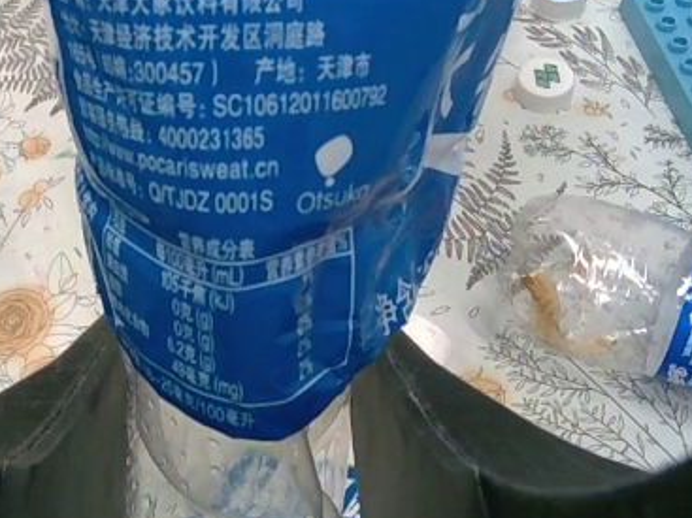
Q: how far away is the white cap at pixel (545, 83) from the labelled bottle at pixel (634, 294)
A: 0.153 metres or so.
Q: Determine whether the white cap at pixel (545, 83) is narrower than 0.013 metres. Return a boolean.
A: False
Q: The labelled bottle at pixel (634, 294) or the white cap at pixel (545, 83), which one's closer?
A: The labelled bottle is nearer.
